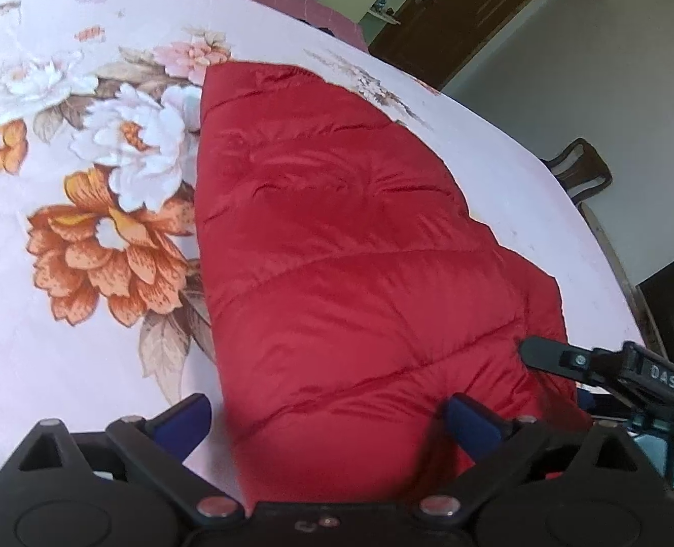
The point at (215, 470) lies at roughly 12.1 cm from the camera.
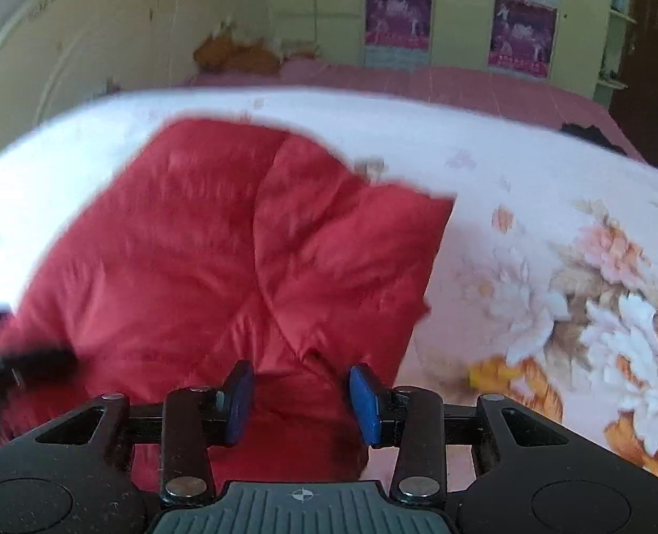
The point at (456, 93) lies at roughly 137.4 cm from the camera.
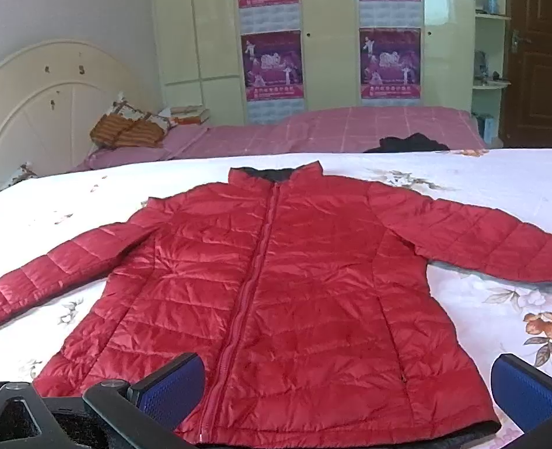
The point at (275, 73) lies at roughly 268.0 cm from the camera.
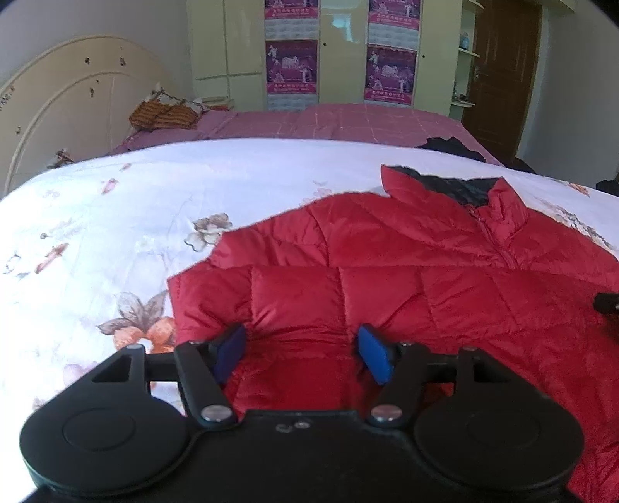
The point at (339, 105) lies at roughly 150.9 cm from the camera.
